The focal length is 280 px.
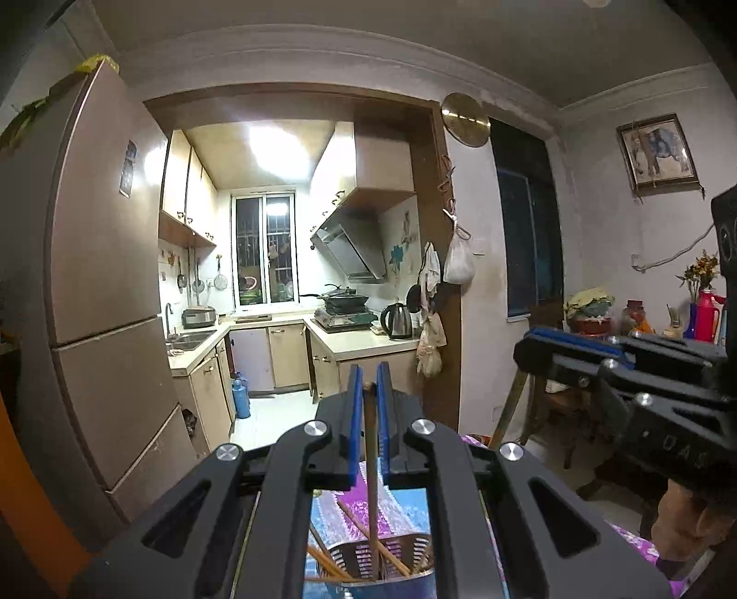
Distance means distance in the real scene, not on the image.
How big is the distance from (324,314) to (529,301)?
1.551 meters

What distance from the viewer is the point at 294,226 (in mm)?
3294

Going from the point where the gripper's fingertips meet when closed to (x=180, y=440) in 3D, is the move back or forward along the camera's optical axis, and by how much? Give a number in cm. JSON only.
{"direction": "forward", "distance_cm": 67.0}

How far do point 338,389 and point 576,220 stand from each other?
7.106 feet

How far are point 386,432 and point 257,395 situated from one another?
3.051 meters

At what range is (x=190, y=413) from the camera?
1225mm

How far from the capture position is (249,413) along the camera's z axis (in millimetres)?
2313

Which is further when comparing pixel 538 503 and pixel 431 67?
pixel 431 67

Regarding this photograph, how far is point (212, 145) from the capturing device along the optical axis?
5.819 ft

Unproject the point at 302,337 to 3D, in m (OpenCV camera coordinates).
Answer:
(-0.676, 0.328, 2.782)

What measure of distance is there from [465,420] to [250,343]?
2.136m

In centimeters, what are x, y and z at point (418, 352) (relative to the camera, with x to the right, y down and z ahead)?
(25.5, 25.0, 145.2)

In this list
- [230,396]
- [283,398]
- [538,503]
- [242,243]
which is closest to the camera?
[538,503]

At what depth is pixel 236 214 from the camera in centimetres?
301.3

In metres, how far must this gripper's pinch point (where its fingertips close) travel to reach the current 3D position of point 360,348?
1.414

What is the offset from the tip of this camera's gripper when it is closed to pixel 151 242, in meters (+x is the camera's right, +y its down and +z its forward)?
(-0.768, -0.253, 0.625)

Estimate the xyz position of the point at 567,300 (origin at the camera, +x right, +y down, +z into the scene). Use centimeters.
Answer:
(155.6, -3.3, 184.2)

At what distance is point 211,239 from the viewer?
99.23 inches

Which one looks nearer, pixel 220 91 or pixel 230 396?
pixel 220 91

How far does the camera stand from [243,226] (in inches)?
120.93

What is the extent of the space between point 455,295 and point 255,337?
207.9 cm

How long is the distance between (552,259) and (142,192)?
7.917 ft

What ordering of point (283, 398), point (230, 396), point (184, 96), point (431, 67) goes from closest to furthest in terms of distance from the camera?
point (184, 96)
point (431, 67)
point (230, 396)
point (283, 398)

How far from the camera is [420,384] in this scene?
1.642 metres

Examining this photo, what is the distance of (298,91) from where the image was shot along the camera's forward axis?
3.351 feet

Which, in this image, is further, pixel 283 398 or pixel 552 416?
pixel 283 398

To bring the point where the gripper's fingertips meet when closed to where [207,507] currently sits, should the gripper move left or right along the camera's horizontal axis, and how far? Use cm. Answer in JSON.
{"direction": "left", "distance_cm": 3.8}
